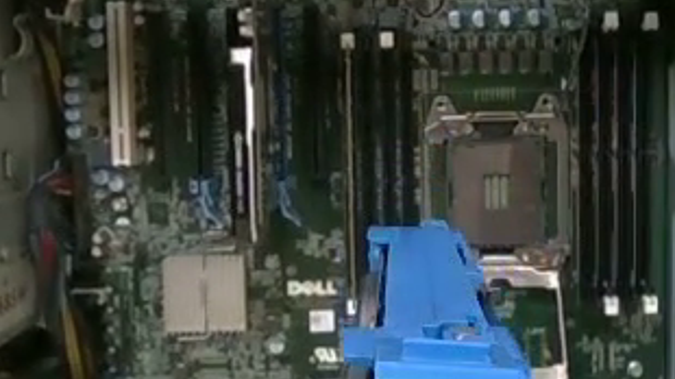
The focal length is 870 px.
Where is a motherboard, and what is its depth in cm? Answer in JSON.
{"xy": [260, 184], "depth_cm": 39.7}
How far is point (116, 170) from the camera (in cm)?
46.6
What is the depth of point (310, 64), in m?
0.461
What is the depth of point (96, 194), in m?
0.463
